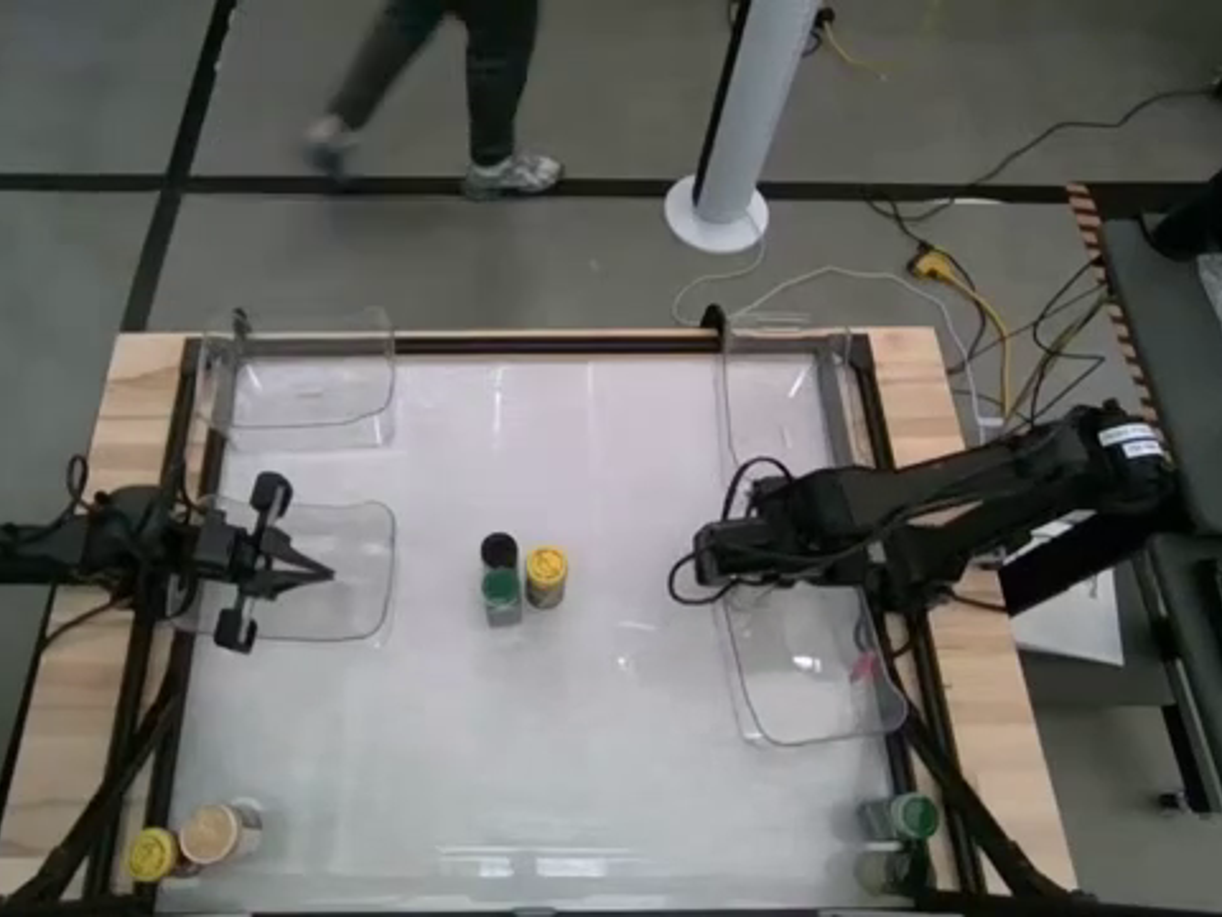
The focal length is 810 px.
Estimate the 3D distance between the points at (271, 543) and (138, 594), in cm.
18.9
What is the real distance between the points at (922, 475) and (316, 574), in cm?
58.7
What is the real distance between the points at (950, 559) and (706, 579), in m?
0.258
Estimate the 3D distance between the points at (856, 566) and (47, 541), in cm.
86.4
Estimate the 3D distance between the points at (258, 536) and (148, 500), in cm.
12.0
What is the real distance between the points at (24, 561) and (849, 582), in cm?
88.1
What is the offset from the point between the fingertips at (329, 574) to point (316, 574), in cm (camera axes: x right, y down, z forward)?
-1.2, -0.1, -0.6
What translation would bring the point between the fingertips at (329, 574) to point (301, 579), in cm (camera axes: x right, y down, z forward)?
-2.7, 0.4, -0.9
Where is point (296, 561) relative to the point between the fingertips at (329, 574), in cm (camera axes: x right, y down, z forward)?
-3.4, -1.4, -0.5
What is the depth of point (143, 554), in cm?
81.7
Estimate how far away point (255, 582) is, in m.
0.831
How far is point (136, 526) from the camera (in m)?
0.779
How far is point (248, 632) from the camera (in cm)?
87.0
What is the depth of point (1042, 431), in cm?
67.4
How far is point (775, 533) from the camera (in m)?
0.758
